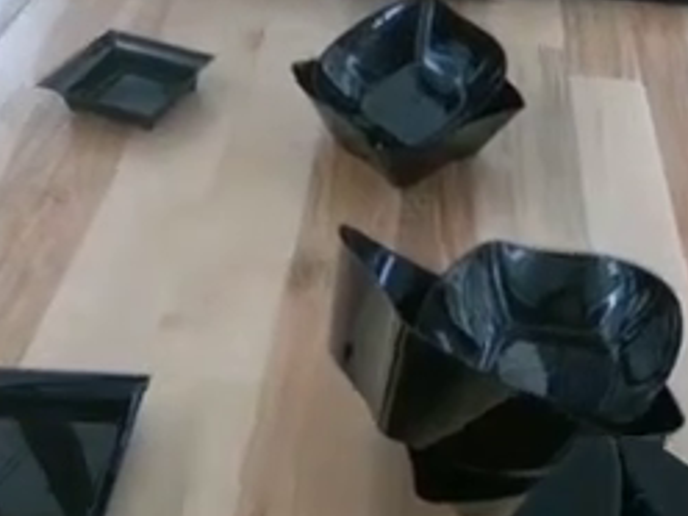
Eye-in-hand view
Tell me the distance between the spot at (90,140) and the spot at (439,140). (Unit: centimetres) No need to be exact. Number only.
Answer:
17
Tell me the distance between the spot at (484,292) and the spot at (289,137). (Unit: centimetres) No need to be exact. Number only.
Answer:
20
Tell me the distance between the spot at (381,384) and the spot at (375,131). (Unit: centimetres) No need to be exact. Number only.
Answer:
19
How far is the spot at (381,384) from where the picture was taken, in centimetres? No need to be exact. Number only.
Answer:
25
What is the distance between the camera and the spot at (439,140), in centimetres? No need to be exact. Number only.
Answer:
42
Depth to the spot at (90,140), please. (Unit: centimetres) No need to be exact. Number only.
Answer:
47
